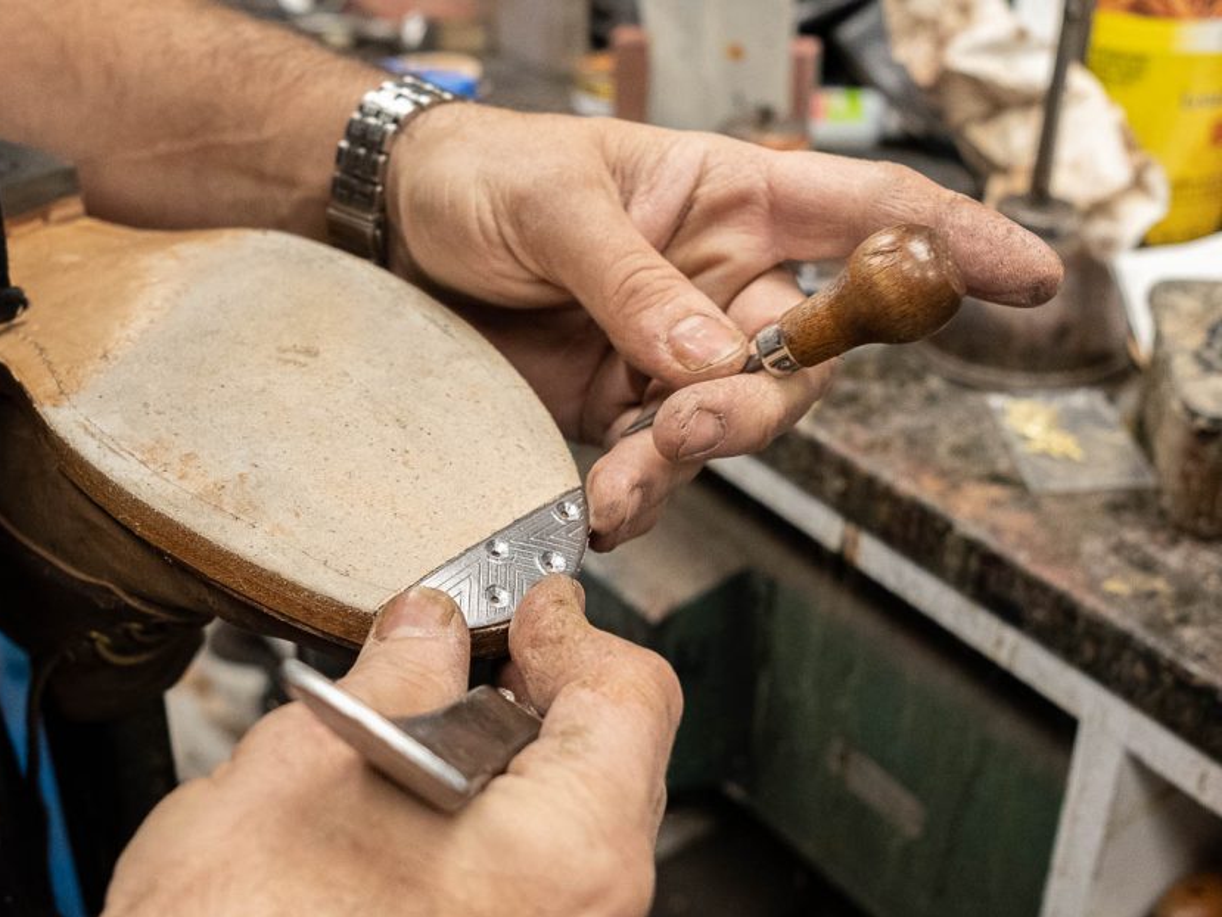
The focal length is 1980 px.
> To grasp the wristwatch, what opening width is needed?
0.017 meters
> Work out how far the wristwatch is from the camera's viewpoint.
0.616 meters
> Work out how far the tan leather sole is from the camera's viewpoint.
0.511 meters
